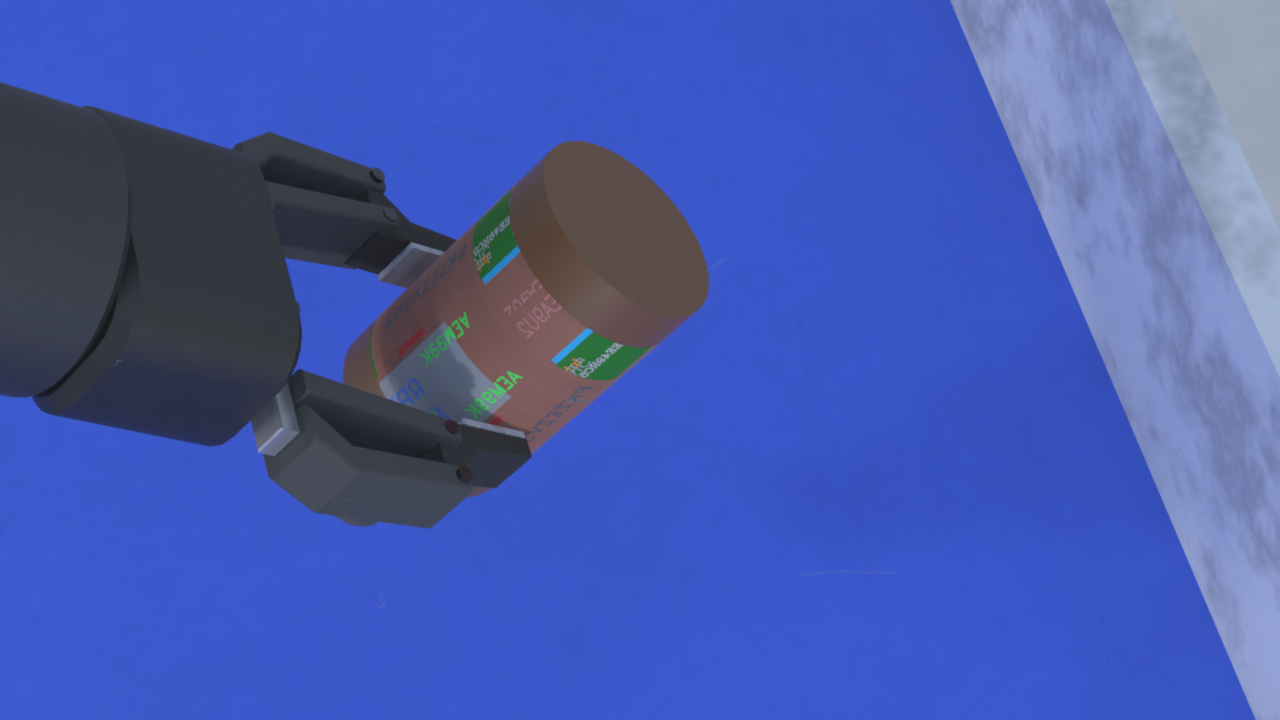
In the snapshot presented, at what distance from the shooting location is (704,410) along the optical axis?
80.6 centimetres

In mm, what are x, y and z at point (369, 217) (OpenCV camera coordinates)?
(-77, -40, 640)

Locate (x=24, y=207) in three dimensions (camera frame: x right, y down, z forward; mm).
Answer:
(-140, -35, 514)

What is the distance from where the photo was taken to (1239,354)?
691 millimetres

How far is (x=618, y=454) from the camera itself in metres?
0.798

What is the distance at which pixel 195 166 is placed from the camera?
0.575 m

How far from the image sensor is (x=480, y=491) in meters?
0.659

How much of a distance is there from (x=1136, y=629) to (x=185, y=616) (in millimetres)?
324

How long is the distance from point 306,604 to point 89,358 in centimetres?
24.8

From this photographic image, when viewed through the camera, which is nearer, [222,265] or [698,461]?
[222,265]

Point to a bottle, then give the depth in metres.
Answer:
(539, 300), 0.605 metres

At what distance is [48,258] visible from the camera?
519 mm

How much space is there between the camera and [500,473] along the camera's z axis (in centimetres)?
63.2

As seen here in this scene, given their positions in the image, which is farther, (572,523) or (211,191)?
(572,523)

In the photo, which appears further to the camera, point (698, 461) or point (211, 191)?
point (698, 461)

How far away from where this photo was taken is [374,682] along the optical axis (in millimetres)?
759

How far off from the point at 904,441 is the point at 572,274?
0.778 feet

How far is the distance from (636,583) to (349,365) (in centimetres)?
16.7
